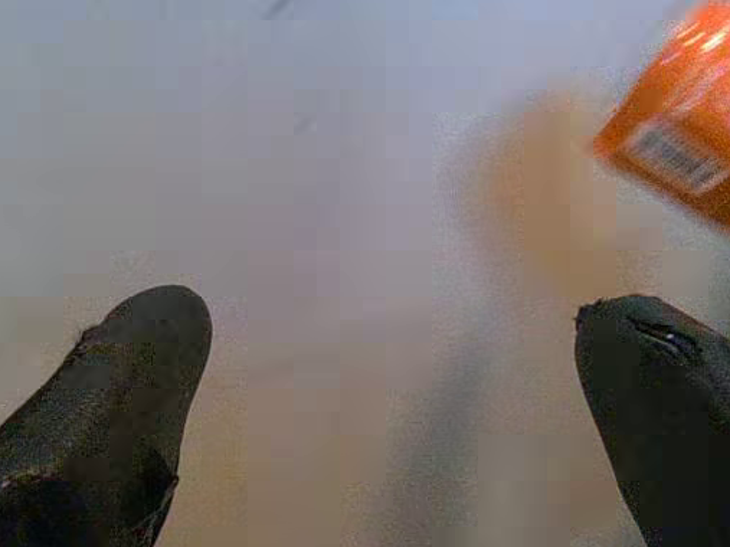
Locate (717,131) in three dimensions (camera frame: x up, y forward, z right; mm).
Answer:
(44, 183, 108)

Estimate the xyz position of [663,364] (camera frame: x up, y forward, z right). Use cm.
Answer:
(-1.2, 7.7, 3.8)

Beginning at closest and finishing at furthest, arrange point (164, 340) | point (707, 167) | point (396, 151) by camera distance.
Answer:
point (164, 340), point (707, 167), point (396, 151)

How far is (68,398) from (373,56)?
0.602ft

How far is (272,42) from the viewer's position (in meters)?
0.202

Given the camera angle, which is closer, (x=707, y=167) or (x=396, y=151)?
(x=707, y=167)

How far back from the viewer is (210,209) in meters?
0.227

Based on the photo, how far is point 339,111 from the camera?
225 millimetres

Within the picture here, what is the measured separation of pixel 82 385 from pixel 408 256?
215 mm

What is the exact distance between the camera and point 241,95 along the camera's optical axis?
208 mm

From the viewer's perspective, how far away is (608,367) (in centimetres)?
9.1

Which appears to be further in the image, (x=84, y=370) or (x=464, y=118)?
(x=464, y=118)

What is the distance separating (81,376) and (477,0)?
0.678 ft

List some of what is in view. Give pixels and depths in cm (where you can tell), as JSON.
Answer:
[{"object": "pale wall", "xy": [238, 114]}, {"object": "orange-labelled bottle", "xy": [720, 114], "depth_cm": 18.1}]

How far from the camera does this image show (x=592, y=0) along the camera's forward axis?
0.241 meters

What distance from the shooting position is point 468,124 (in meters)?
0.251

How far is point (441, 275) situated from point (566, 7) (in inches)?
5.01

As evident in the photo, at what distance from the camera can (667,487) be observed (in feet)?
0.251
